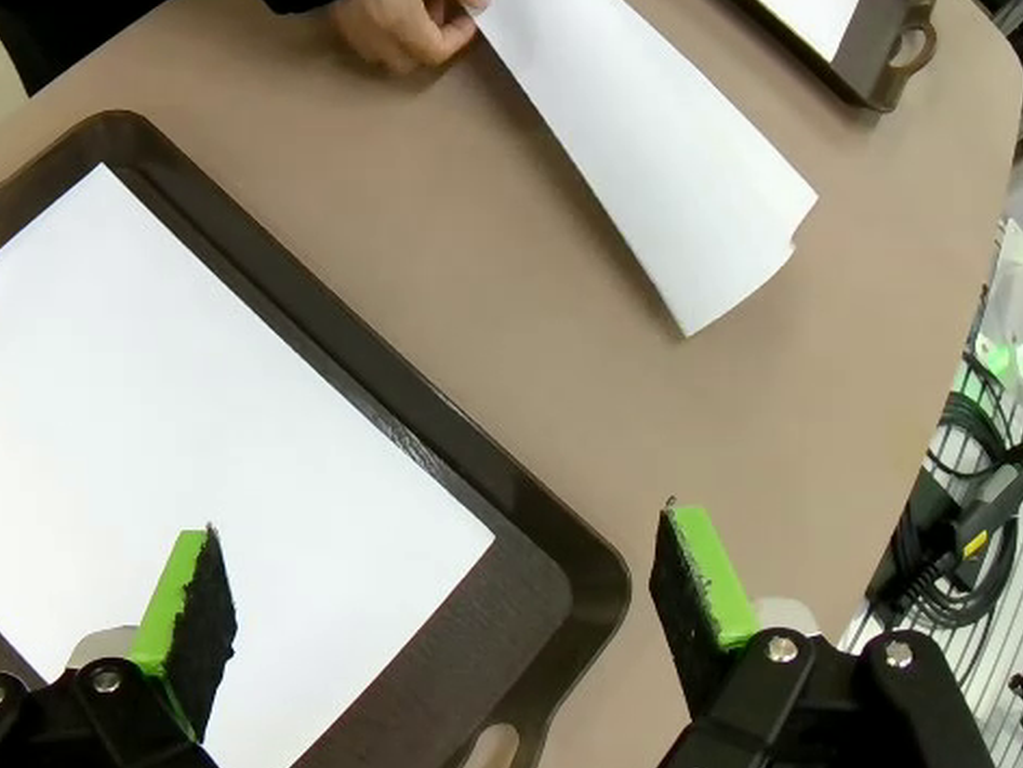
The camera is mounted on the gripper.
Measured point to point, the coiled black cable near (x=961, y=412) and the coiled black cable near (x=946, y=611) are 20.9 centimetres apart.
